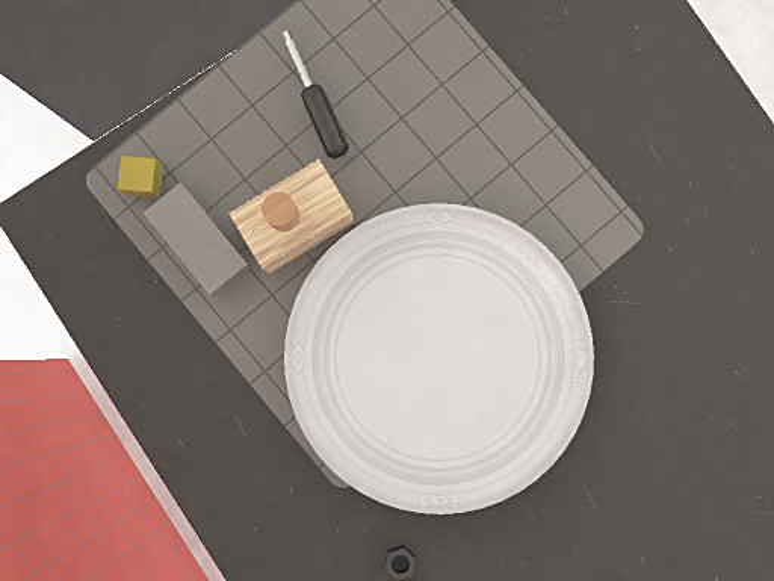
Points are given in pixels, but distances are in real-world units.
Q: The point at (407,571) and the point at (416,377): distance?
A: 174 mm
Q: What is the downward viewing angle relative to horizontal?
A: 86 degrees
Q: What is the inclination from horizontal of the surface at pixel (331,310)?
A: 23 degrees
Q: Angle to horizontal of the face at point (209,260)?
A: 0 degrees
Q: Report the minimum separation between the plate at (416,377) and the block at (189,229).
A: 53 mm
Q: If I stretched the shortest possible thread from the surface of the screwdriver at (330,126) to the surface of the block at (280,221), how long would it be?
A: 12 mm
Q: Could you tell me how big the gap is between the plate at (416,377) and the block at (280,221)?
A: 9 mm
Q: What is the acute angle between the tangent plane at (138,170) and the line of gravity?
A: 90 degrees
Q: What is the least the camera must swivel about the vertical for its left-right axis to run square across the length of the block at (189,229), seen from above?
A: 40 degrees
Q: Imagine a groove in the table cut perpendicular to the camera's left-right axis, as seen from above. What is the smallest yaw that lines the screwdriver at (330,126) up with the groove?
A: 24 degrees
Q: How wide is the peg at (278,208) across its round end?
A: 28 mm
